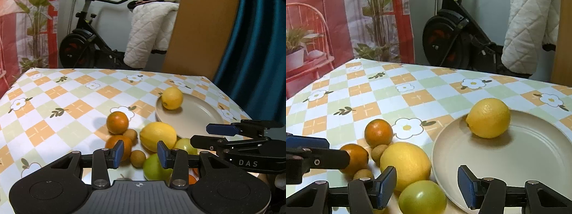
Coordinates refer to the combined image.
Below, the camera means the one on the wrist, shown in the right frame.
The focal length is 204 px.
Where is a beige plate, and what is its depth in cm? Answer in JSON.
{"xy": [539, 165], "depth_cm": 23.3}
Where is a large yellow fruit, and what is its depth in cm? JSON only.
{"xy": [404, 164], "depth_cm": 20.8}
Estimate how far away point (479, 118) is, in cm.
26.4
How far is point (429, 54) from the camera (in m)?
1.483
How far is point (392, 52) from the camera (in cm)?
112.6
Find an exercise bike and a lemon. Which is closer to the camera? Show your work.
Exercise bike: pixel (452, 42), depth ≈ 121.5 cm
Lemon: pixel (488, 118), depth ≈ 25.9 cm
Comparison: 25.9 < 121.5
Closer: lemon
